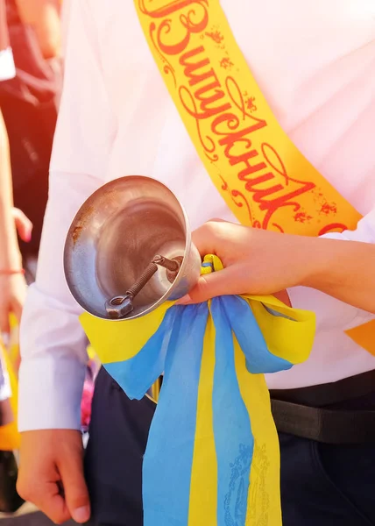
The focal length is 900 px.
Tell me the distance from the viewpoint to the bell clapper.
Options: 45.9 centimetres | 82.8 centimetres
82.8 centimetres
